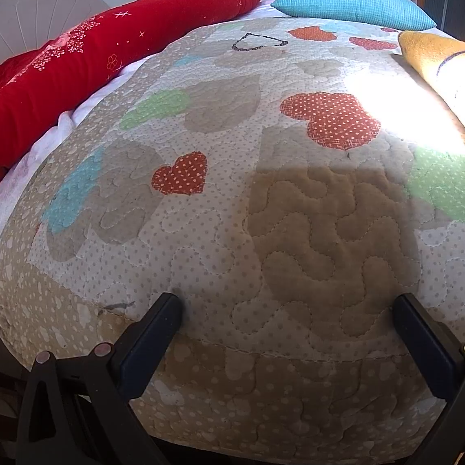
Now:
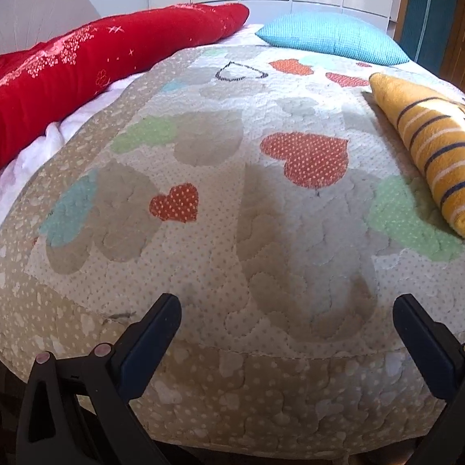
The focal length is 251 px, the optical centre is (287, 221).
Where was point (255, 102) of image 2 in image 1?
[274, 66]
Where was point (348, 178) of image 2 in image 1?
[382, 137]
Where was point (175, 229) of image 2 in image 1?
[178, 203]
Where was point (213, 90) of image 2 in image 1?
[229, 60]
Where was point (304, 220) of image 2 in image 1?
[331, 185]
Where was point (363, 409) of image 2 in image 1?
[397, 418]
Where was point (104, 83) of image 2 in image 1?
[115, 67]
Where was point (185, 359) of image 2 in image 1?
[186, 357]
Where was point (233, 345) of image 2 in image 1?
[240, 342]
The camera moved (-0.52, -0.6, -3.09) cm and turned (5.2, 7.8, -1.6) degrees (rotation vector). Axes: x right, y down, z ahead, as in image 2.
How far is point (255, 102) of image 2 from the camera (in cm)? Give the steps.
Match in image 1: (274, 66)
Lens distortion: too large to triangulate
Depth by eye: about 31.7 cm
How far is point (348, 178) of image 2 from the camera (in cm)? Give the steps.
Match in image 1: (382, 137)
Lens distortion: too large to triangulate
Depth by eye: about 21.0 cm
